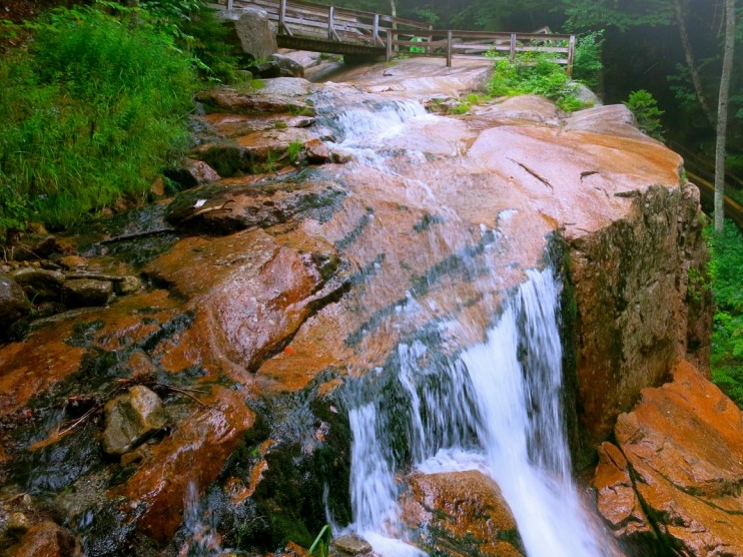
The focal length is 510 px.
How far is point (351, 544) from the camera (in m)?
2.633
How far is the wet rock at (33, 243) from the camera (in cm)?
374.0
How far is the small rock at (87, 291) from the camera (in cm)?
334.8
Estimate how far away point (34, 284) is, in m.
3.338
